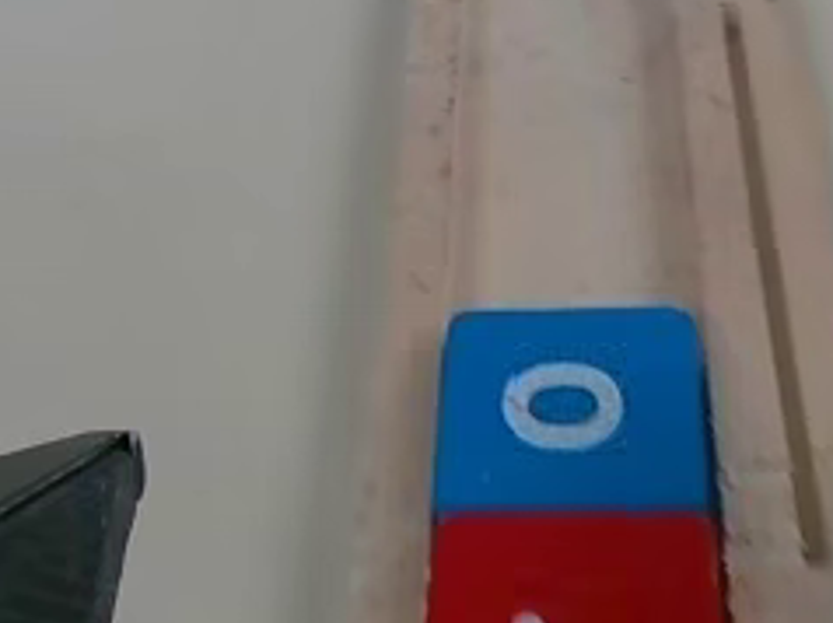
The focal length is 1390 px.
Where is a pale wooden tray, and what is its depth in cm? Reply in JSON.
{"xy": [610, 99], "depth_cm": 20.2}
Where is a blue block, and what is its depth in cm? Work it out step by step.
Location: (572, 407)
Opposite edges: (440, 413), (706, 406)
Span in pixels = √((706 − 440)² + (413 − 406)²) = 266 px
Actual span ≈ 2.9 cm
Distance from the camera = focal length × actual span ÷ span in pixels = 1390 × 2.9 ÷ 266 = 15.2 cm
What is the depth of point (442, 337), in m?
0.173
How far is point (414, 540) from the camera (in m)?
0.155
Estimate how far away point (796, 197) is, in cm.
18.7
